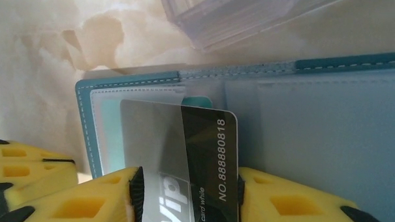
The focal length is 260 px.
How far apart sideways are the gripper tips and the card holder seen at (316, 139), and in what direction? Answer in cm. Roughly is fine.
Right: 4 centimeters.
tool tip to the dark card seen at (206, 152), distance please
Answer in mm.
About 15 millimeters.
